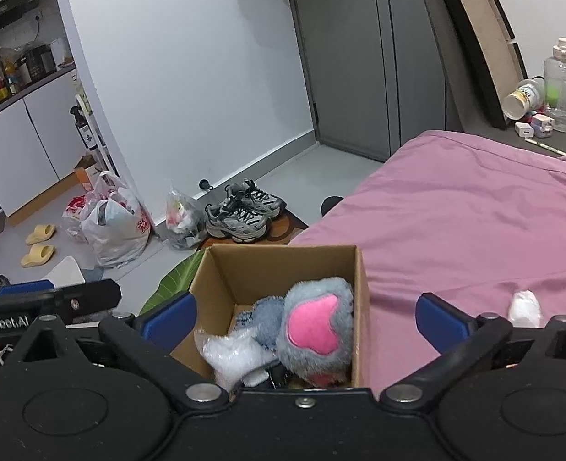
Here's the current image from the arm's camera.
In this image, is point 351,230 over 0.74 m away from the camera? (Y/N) N
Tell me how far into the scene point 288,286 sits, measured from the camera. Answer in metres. 0.364 m
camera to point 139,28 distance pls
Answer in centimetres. 98.3 cm
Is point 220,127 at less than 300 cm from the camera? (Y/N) Y
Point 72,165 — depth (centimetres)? 204.7 cm
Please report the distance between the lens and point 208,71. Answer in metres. 1.234 m
